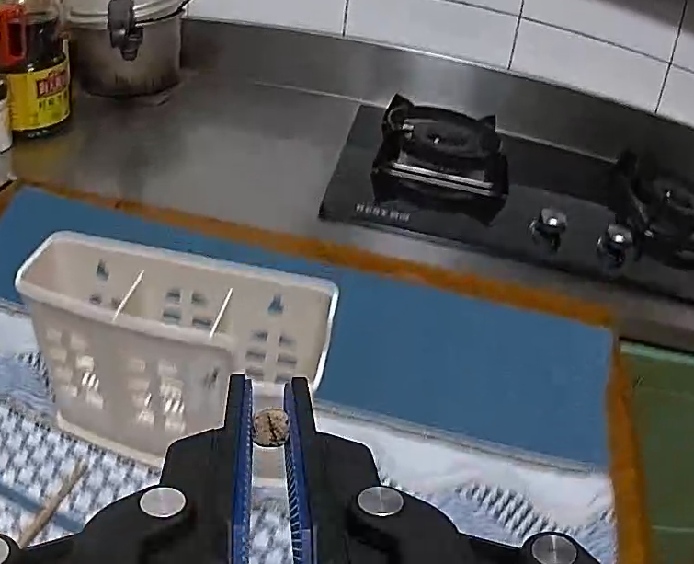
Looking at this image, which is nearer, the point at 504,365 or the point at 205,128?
the point at 504,365

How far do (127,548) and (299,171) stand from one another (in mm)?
771

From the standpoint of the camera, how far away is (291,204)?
0.736 m

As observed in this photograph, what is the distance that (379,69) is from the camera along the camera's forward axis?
1.034 m

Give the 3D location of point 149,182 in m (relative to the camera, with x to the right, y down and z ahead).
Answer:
(-0.268, -0.135, 0.731)

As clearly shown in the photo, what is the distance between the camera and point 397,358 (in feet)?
1.637

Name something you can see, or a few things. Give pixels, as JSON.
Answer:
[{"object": "black gas hob", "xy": [539, 197]}]

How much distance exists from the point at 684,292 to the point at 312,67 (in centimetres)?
77.8

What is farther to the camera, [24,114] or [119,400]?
[24,114]

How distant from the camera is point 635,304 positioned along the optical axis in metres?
0.687

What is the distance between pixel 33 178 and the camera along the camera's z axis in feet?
2.288

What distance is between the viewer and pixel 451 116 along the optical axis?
36.45 inches

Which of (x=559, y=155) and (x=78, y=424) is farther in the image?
(x=559, y=155)

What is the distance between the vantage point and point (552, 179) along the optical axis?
0.923 metres

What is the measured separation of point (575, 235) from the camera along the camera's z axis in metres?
0.788

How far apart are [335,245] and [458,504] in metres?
0.345

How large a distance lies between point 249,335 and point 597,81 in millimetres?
936

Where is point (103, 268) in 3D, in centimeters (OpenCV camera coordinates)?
(-16.4, -0.8, 35.9)
